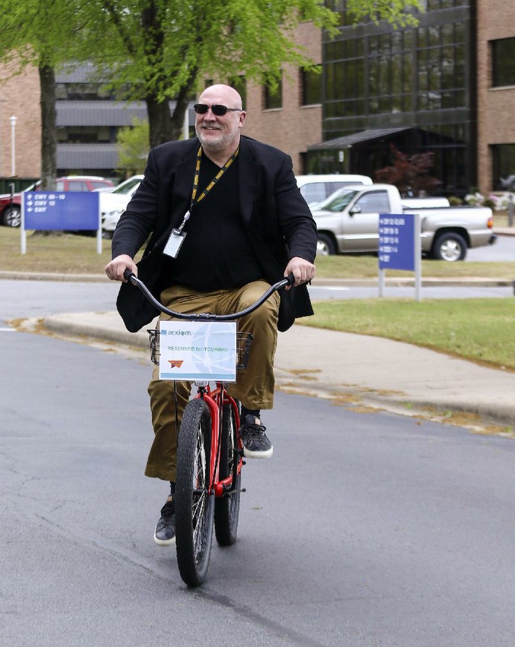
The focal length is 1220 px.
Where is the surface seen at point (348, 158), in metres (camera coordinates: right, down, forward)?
(3.97, -7.17, 53.25)

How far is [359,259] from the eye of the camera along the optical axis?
24.4 meters

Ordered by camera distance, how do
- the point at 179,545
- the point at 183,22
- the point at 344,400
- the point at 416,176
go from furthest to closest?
the point at 416,176 > the point at 183,22 > the point at 344,400 > the point at 179,545

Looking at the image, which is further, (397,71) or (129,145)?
(129,145)

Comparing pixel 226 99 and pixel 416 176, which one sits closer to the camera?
pixel 226 99

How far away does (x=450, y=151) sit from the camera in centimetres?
5125

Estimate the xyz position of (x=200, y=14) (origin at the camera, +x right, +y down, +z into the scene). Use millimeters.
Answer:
(-1034, -5602, 22156)

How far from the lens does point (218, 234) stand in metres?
5.07

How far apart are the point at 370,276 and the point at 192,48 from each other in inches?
207

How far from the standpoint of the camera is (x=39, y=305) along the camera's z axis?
54.6ft

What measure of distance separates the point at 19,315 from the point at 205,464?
1085 cm

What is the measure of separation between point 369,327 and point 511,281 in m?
8.96

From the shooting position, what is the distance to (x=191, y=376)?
4.73m

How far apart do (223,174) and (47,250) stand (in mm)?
21093

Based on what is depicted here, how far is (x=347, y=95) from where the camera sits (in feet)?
185

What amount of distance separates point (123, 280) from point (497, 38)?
47.1m

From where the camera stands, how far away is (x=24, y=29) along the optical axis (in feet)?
78.0

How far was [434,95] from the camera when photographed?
170ft

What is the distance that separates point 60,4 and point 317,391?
14.8 meters

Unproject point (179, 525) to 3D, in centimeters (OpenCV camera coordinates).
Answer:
(-28, 74, 448)

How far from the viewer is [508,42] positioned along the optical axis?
1939 inches

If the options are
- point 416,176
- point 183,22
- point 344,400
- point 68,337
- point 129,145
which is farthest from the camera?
point 129,145
